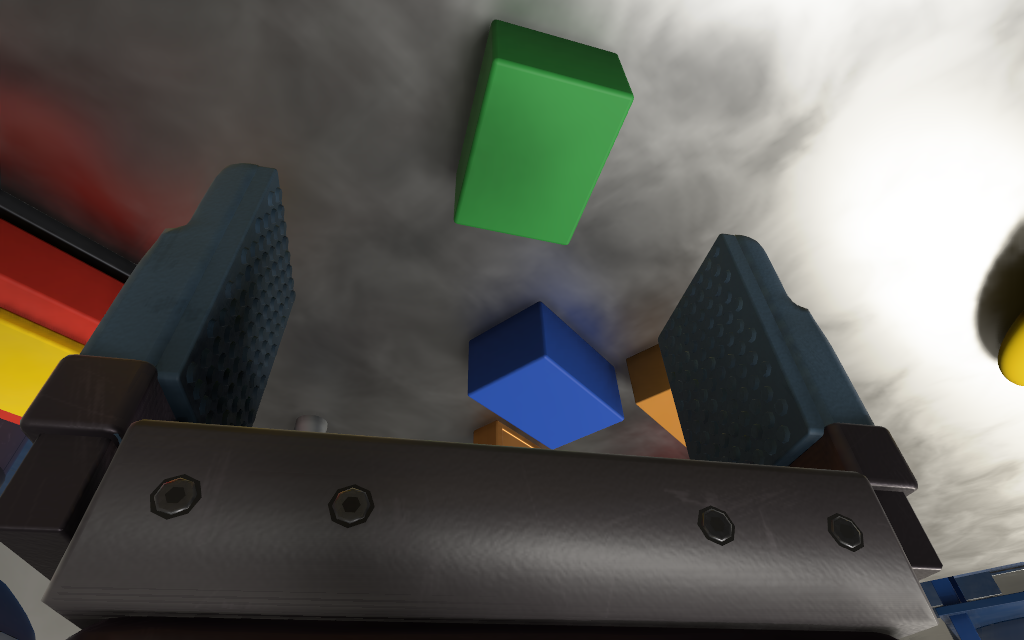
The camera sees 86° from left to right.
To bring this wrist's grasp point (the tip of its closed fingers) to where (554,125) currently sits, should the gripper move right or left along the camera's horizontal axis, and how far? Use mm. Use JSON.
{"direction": "right", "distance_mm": 20}

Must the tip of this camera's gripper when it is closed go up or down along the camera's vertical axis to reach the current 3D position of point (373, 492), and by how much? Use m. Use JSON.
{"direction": "down", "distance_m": 0.032}

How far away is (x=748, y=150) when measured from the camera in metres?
0.268

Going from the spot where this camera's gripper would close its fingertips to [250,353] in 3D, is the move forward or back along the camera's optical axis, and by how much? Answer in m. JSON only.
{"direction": "back", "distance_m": 0.028}

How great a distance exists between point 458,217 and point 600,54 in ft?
0.291

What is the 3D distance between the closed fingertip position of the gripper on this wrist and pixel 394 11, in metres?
0.146

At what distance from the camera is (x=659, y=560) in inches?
2.47

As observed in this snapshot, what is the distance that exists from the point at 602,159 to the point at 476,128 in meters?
0.052

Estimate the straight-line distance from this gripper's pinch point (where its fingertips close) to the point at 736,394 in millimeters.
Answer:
59

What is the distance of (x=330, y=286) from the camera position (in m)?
0.326

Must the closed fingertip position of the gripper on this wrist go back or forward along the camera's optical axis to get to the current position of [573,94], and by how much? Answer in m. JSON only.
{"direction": "forward", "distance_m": 0.073}

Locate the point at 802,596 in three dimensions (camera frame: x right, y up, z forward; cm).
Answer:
(3.3, -3.2, 6.3)

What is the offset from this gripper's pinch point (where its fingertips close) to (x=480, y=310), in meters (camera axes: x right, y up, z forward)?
(-0.016, -0.007, 0.215)

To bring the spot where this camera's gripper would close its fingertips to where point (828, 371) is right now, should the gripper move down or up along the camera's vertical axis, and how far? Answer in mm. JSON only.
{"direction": "down", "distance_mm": 22}

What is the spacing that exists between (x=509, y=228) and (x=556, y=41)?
0.256ft

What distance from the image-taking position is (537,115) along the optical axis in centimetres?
20.9

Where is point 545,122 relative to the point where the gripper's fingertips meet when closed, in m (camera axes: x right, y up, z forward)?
(0.016, 0.063, 0.081)

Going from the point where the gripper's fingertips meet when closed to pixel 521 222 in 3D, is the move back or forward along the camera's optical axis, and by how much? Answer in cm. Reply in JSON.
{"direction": "forward", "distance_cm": 11.5}

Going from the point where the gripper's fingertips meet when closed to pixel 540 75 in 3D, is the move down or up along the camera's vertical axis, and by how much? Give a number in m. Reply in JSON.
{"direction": "up", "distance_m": 0.075}

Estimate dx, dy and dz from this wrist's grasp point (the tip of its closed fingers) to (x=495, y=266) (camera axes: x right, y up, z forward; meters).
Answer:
(-0.006, 0.018, 0.188)
